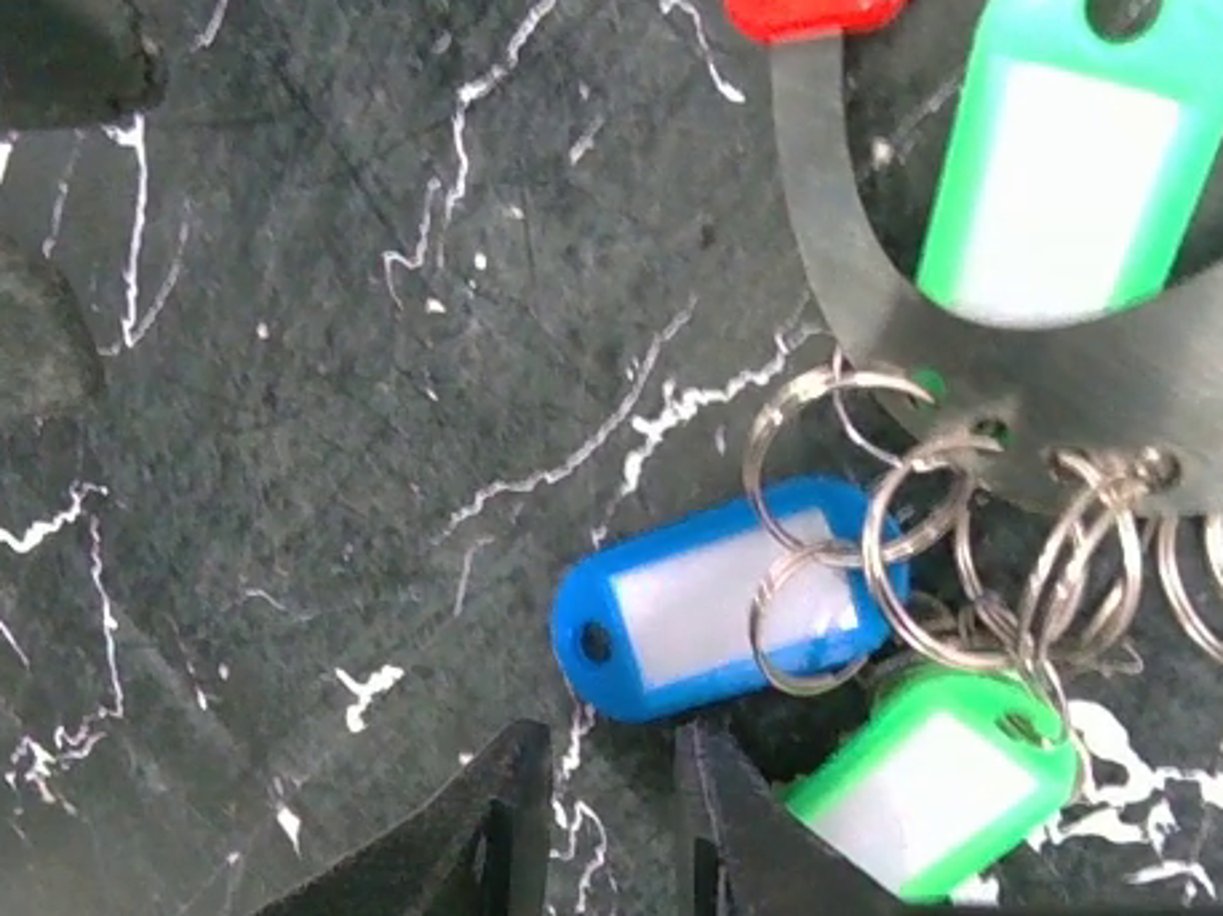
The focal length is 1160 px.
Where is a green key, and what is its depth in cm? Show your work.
Pixel: (951, 775)
Opposite edges: (874, 713), (1010, 849)
Size in the image = √((1010 − 874)² + (849 − 713)²) = 192 px
Real size ≈ 2.2 cm
Distance from the camera = focal length × real size / size in the image = 1160 × 2.2 / 192 = 13.3 cm
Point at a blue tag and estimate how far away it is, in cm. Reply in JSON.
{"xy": [652, 602], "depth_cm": 14.1}
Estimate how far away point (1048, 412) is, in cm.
11.2
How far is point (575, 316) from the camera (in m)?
0.14
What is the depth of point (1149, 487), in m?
0.11
